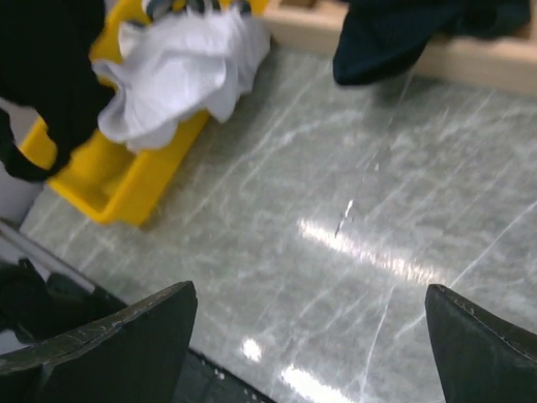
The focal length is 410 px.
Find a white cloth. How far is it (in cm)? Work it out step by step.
Location: (191, 62)
Edge pixels: (117, 91), (262, 59)
Apparent span = sqrt((262 - 117)^2 + (91 - 59)^2) = 148 px
Physical span: about 17.2 cm
Depth = focal length * physical span / apparent span = 410 * 17.2 / 148 = 47.6 cm
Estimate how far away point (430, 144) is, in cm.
40.9
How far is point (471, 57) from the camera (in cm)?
37.4
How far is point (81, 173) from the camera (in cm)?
59.3
